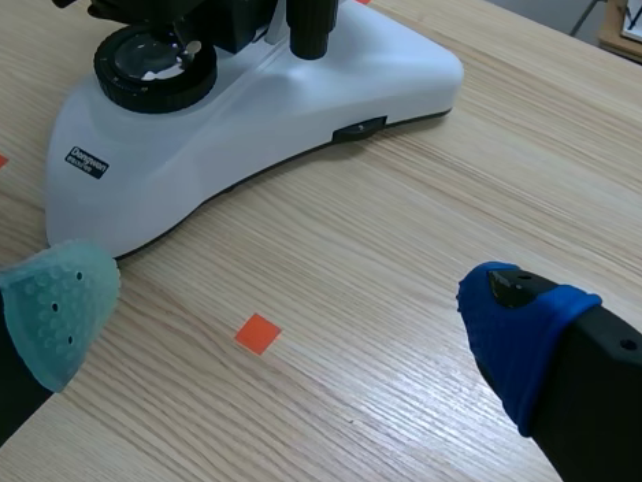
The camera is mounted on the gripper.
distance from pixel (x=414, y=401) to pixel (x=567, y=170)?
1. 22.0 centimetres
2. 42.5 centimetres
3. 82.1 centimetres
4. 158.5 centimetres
1. 22.0 centimetres
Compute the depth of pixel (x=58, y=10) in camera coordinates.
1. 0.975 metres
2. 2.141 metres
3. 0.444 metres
3. 0.444 metres
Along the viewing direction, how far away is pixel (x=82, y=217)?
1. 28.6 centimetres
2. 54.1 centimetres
1. 28.6 centimetres
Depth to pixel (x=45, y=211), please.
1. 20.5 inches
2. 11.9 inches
2. 11.9 inches
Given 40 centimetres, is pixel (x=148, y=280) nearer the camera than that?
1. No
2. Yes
2. Yes
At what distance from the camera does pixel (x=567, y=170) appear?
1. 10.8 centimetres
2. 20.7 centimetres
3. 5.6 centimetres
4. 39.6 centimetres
4. 39.6 centimetres
